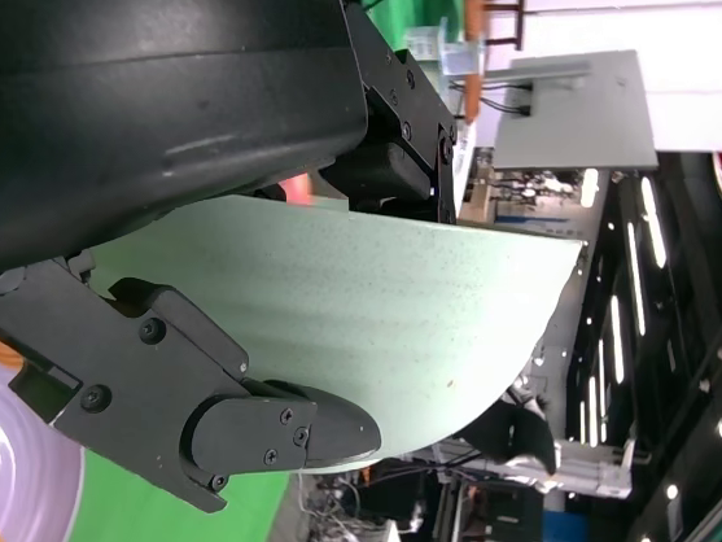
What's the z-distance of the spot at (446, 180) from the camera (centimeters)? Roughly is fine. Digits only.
14
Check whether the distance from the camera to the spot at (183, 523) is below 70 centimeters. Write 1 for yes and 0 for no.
1
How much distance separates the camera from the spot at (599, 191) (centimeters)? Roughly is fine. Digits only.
558
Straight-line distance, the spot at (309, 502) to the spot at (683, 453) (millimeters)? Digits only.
4148
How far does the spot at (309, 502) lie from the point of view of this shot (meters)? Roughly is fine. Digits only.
2.69
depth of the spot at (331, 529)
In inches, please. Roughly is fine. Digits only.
111
